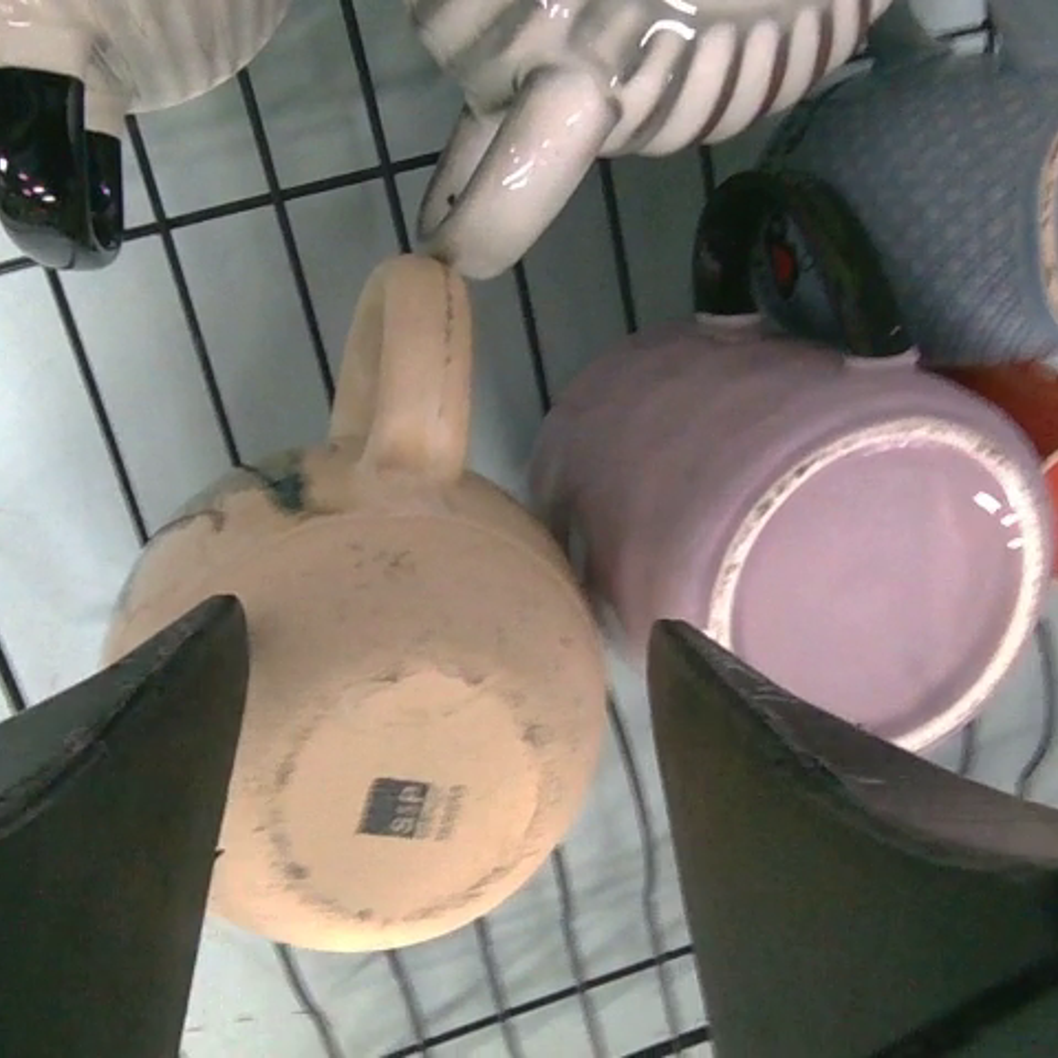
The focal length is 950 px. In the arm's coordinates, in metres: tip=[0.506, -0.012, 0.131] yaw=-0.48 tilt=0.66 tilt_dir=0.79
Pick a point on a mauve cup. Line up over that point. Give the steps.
Mauve cup: pixel (790, 494)
Going straight down, the gripper lands at: (440, 638)
Error right in the image ≈ 0.063 m
Error up in the image ≈ 0.019 m
Image right, in the arm's axes = (cos(yaw), sin(yaw)) = (cos(-0.48), sin(-0.48)) = (0.887, -0.462)
Image up, in the arm's axes = (-sin(yaw), cos(yaw)) = (0.462, 0.887)
Move = error right · image right + error up · image up = 0.063 · (0.887, -0.462) + 0.019 · (0.462, 0.887) = (0.065, -0.012) m
New position = tip + move = (0.506, -0.012) + (0.065, -0.012) = (0.571, -0.024) m
Length of the move = √(0.065² + (-0.012)²) = 0.066 m
Already lined up (within 0.02 m)? 0.066 ≥ 0.02, so no
